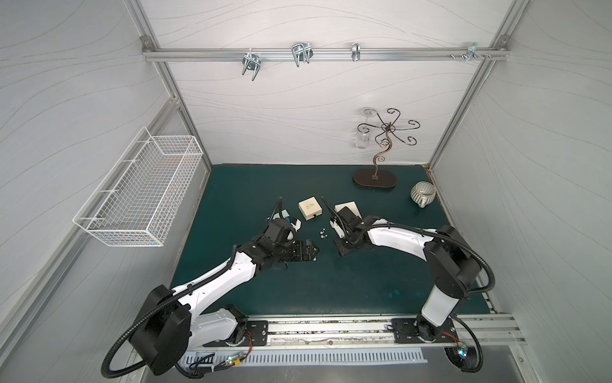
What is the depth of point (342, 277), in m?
0.87
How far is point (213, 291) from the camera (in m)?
0.47
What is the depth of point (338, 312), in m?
0.80
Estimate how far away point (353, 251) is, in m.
0.82
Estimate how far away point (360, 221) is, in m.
0.70
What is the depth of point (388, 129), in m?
0.94
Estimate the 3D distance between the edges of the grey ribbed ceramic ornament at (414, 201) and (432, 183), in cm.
13.2
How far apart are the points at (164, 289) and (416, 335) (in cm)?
73.6
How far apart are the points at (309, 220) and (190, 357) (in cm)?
60.4
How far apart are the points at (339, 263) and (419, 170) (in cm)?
69.7
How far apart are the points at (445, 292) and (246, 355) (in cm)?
59.6
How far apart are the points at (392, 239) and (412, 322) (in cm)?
38.4
